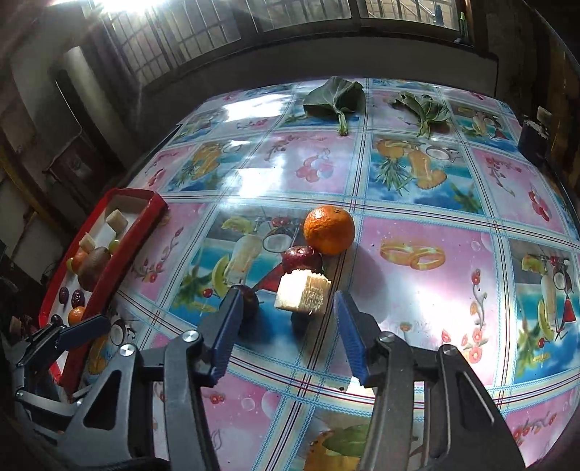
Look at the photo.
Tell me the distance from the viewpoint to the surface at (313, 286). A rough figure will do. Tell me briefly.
Maybe 13 cm.

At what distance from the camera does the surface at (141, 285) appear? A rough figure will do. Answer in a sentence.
The surface at (141, 285) sits about 20 cm away.

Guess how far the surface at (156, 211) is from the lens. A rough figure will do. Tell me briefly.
Estimated at 24 cm.

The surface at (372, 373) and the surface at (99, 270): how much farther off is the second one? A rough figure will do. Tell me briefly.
13 cm farther.

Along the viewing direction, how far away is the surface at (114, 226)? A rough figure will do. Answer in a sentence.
It's roughly 25 cm from the lens.

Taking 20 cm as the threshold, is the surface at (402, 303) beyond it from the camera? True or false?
False

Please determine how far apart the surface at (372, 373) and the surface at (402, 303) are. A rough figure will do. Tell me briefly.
Roughly 9 cm in a straight line.

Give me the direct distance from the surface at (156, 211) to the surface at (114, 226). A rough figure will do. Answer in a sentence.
They're about 9 cm apart.

